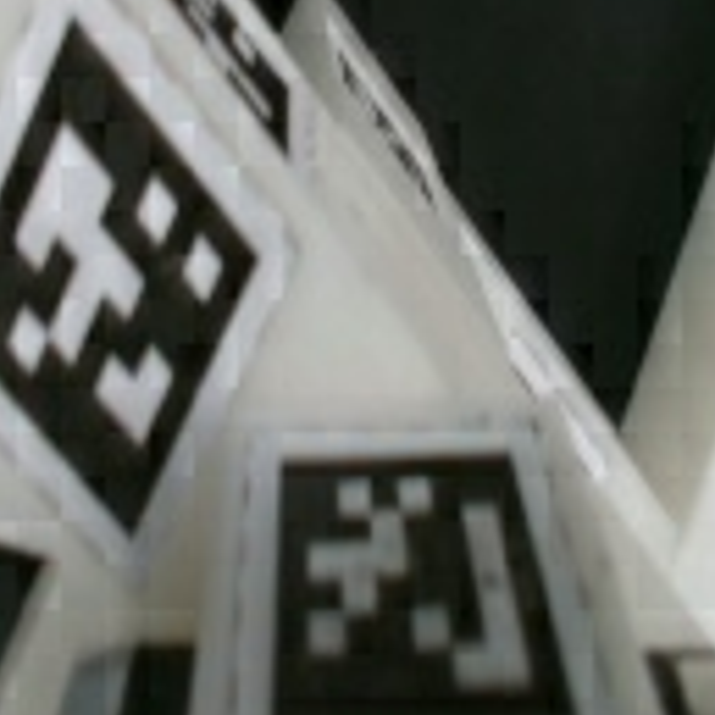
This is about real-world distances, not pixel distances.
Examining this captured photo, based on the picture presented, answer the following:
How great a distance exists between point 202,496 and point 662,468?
0.121m

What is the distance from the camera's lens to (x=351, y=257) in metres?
0.084

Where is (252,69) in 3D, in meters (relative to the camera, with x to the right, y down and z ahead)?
(-0.010, -0.016, 0.085)

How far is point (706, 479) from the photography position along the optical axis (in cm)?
16.8

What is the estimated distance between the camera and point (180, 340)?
84mm

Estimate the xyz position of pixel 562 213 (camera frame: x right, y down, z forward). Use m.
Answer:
(0.044, -0.017, 0.187)

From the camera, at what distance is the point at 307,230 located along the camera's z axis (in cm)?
8.3

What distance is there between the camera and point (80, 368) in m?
0.084

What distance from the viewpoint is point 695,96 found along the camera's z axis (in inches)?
7.24

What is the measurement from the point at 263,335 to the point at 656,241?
0.129 meters

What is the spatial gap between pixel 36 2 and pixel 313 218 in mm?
27

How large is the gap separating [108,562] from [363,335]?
1.12 inches

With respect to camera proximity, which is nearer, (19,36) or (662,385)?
(19,36)

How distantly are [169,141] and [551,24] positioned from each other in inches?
4.58

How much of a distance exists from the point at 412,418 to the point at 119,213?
0.098 feet

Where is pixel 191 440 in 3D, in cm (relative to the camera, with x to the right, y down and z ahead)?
(-1.6, 0.5, 8.6)

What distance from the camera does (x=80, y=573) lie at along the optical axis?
0.289ft

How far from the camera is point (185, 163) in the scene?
81mm

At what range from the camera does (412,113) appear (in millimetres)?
179

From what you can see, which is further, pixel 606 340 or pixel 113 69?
pixel 606 340
